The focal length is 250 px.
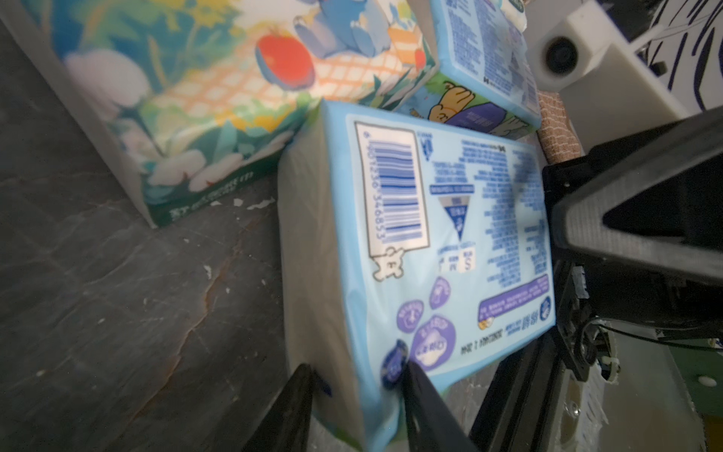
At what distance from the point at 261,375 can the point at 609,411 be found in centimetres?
37.7

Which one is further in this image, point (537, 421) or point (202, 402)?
point (537, 421)

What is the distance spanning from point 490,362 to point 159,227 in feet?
0.464

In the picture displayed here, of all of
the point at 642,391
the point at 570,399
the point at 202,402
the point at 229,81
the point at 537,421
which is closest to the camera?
the point at 229,81

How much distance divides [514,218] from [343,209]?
0.302ft

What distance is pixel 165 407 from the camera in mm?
85

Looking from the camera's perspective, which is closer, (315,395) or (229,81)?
(229,81)

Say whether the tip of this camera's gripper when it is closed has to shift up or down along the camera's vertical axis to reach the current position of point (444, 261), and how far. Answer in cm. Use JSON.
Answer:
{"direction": "up", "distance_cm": 3.9}

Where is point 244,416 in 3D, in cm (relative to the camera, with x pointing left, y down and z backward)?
(4.4, 6.7, -9.6)

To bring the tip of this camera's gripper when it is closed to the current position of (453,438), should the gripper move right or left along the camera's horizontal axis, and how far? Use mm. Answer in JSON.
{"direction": "right", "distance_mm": 22}

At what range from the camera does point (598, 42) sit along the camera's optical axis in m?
0.133

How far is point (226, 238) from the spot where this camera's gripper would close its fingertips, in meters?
0.074

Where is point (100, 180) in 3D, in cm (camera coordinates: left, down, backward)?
(9.1, -1.6, -8.9)

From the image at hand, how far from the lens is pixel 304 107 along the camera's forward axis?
7.9 centimetres

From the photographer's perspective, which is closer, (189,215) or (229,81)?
(229,81)

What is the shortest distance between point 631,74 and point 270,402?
0.232m

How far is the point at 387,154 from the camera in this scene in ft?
0.286

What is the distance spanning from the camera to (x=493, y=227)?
113 mm

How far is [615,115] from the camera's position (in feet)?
0.495

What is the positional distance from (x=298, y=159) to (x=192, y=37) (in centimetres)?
4.1

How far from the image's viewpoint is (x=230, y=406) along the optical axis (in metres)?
0.095

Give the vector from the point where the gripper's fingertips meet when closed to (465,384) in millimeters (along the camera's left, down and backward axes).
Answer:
(-70, 45, -70)

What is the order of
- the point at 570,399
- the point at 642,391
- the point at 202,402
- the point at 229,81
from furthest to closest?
the point at 642,391 → the point at 570,399 → the point at 202,402 → the point at 229,81

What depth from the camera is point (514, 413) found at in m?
0.189

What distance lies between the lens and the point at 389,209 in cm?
8.5

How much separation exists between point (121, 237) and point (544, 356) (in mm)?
307

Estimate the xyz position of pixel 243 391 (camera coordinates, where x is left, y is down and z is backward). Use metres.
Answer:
(0.045, 0.059, -0.098)
